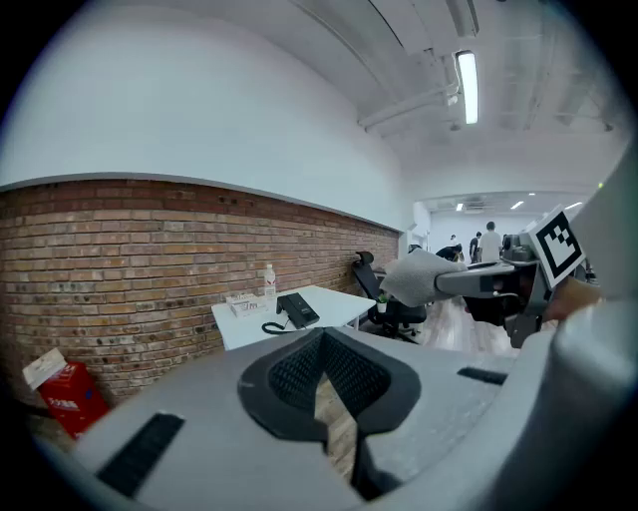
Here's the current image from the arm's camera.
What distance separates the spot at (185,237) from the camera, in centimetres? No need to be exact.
66 centimetres or so.

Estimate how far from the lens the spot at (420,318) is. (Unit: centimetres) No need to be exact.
It's about 119 centimetres away.

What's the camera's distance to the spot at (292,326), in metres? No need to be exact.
0.59 metres from the camera.

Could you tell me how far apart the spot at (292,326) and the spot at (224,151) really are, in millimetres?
About 958 millimetres.

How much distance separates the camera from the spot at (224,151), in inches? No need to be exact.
The camera is 25 inches from the spot at (224,151).

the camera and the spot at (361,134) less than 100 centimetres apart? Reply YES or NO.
NO

